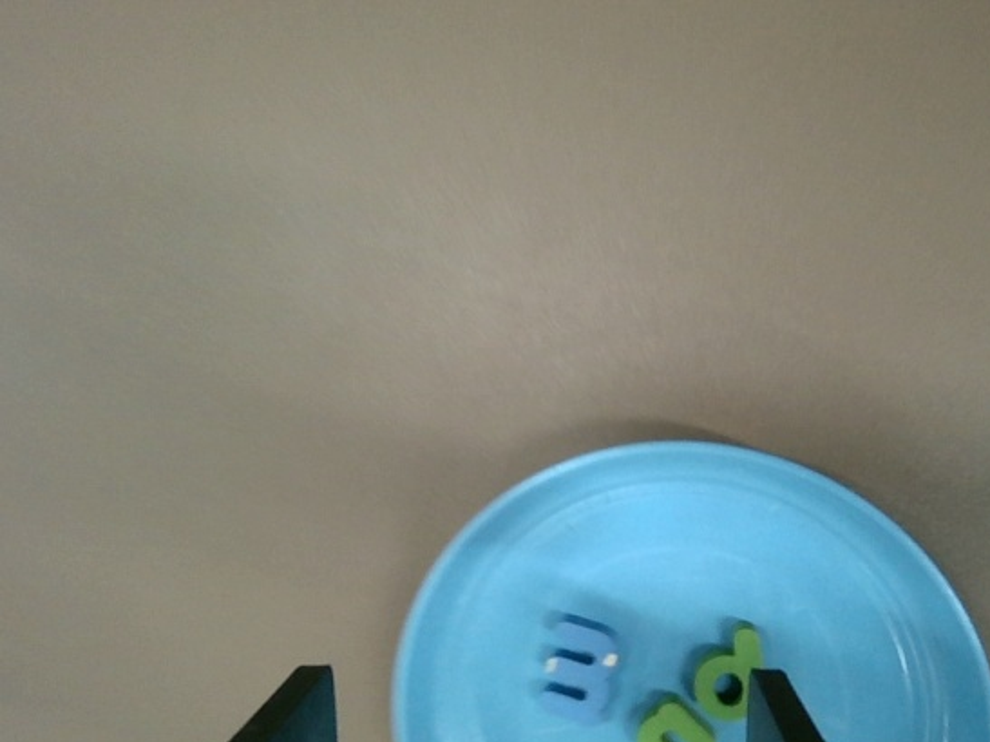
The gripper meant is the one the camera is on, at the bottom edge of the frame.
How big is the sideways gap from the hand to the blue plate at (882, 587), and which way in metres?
The TCP must translate sideways to align with the blue plate at (882, 587), by 0.106 m right.

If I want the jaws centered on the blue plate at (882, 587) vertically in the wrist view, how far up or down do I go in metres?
In the eye-in-hand camera, the up/down gap between the gripper's aim and the blue plate at (882, 587) is 0.010 m up.

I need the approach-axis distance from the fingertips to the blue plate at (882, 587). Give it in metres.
Ignoring sideways offset, the blue plate at (882, 587) is ahead of the fingertips along the tool axis by 0.063 m.

